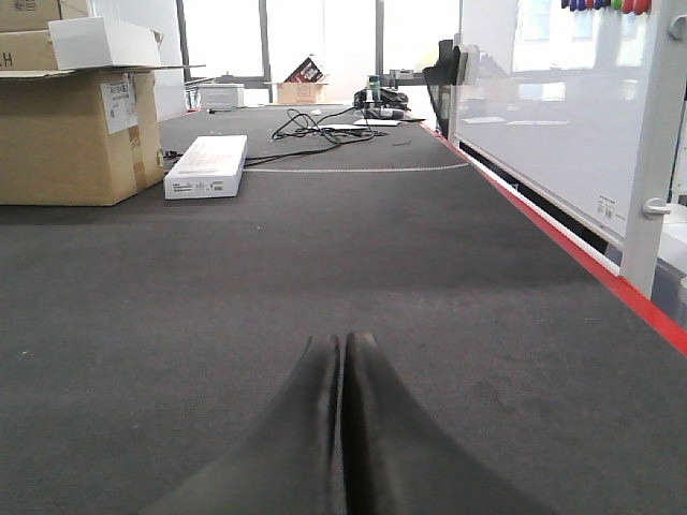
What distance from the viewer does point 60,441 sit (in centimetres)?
38.6

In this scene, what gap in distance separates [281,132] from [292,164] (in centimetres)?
68.3

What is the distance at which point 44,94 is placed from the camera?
0.94m

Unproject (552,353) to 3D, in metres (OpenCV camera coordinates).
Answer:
(0.191, 0.104, 0.488)

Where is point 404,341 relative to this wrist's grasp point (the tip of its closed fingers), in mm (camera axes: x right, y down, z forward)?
(59, 69, 393)

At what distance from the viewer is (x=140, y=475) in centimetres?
35.3

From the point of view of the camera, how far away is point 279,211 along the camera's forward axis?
38.37 inches

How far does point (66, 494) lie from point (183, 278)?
356 mm

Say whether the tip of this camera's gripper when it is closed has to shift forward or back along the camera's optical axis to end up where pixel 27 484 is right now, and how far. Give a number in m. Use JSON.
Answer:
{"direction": "forward", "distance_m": 0.226}

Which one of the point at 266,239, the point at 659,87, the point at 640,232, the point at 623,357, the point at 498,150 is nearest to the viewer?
the point at 623,357

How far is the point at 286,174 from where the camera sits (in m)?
1.30

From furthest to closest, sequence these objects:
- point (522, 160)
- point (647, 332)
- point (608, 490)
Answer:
point (522, 160) > point (647, 332) > point (608, 490)

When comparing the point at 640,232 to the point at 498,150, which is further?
the point at 498,150

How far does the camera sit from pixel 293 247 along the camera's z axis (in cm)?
78.2

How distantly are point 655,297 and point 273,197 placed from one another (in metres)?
0.69

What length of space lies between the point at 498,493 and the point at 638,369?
1.533 ft

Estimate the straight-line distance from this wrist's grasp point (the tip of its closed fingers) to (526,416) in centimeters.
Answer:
33.1

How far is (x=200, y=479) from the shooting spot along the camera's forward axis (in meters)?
0.06

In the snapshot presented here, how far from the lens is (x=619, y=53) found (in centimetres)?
69.0

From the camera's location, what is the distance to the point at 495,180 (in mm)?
1177

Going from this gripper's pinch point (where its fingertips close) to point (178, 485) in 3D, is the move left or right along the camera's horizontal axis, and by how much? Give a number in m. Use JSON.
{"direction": "left", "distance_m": 0.106}

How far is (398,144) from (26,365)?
1.39 m

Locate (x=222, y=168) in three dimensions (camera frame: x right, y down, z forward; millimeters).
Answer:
(-254, -150, 1120)

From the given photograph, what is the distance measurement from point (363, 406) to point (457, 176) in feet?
3.89

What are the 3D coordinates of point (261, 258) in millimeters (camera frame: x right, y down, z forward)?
(-115, 25, 744)

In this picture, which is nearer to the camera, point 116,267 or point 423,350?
point 423,350

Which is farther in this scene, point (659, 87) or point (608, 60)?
point (608, 60)
